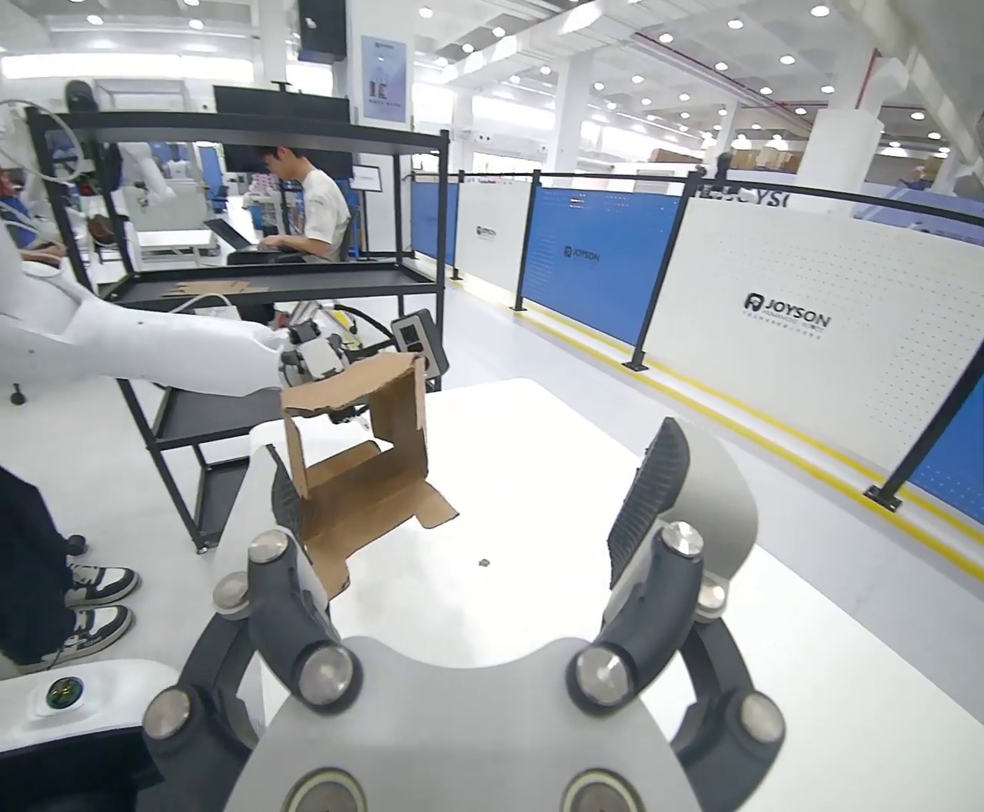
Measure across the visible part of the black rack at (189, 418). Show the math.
Physical size ≈ 40.5 cm
Edges: (245, 303), (261, 116)
Apparent size = √((261 - 245)² + (303 - 116)²) = 188 px
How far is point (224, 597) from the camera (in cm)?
7.7
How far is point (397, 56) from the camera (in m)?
3.19
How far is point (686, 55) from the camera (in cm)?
358.6
